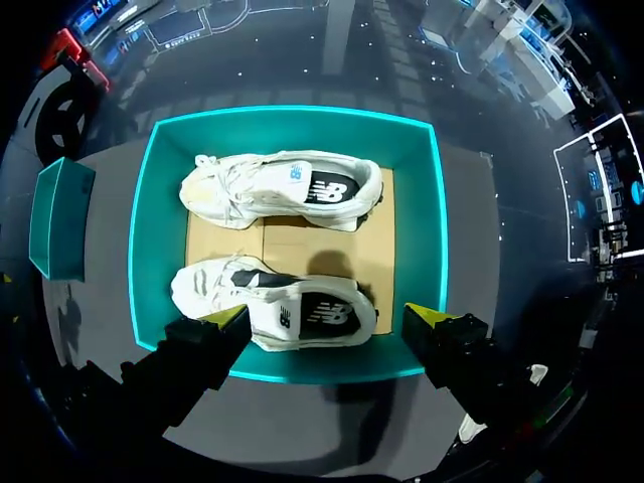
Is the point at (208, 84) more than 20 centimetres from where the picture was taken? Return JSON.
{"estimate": true}

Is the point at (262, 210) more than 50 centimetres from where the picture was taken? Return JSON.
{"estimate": false}

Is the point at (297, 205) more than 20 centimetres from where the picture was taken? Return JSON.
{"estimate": true}

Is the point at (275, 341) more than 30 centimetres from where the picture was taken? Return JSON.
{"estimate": false}

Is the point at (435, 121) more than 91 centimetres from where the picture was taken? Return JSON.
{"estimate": false}

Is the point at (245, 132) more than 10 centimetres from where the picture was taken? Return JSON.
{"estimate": true}

